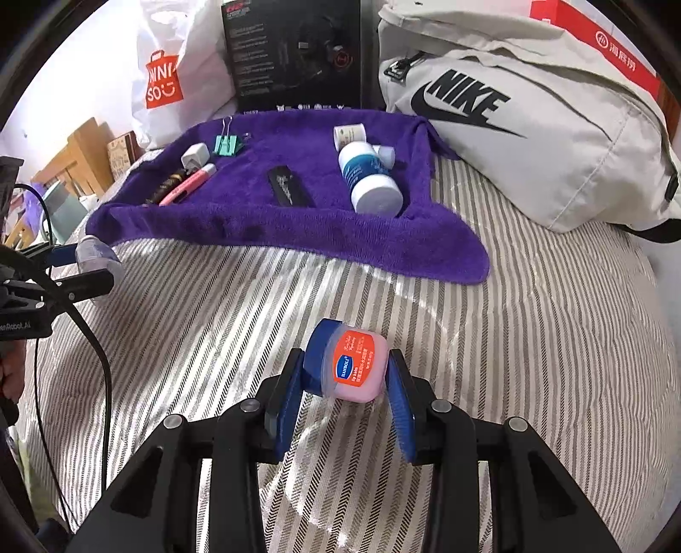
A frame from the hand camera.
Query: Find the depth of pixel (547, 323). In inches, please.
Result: 5.7 inches.
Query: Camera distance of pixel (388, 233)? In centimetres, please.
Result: 14.8 centimetres.
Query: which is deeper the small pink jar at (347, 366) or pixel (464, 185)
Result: Pixel (464, 185).
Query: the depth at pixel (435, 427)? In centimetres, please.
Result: 7.1 centimetres.
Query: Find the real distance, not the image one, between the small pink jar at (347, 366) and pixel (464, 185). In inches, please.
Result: 8.8 inches.
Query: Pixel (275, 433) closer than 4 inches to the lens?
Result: Yes.
